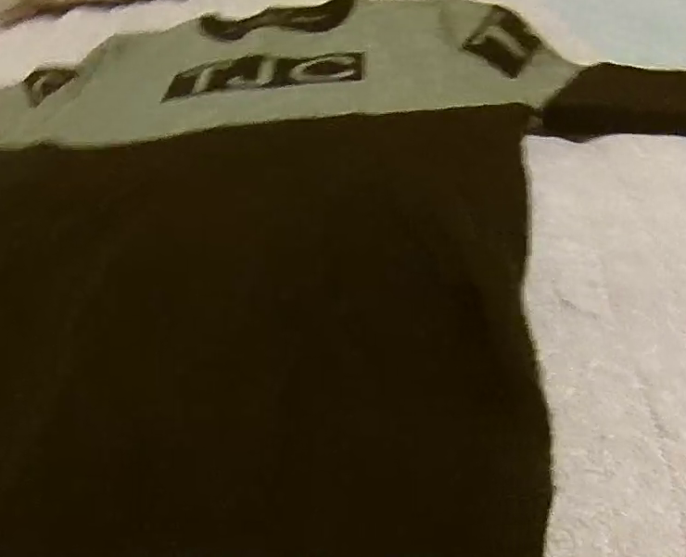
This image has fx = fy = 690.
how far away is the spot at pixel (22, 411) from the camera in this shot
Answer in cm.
28.5 centimetres

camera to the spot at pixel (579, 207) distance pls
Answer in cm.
37.8 centimetres

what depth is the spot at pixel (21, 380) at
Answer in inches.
11.8 inches

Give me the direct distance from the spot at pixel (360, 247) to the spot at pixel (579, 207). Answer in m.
0.133 metres

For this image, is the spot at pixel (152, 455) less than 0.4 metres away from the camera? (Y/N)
Y

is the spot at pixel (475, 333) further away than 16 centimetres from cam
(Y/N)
Y

